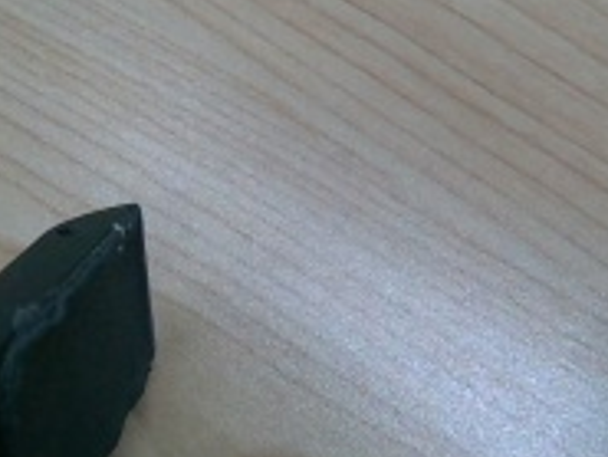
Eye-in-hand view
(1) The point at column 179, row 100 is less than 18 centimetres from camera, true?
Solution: Yes
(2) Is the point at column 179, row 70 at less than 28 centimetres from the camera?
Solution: Yes
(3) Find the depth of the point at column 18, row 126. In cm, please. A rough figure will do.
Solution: 13
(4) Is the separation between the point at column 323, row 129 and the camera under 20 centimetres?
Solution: Yes
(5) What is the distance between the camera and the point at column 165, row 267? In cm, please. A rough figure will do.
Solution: 11
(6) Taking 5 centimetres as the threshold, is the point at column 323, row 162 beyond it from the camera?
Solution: Yes
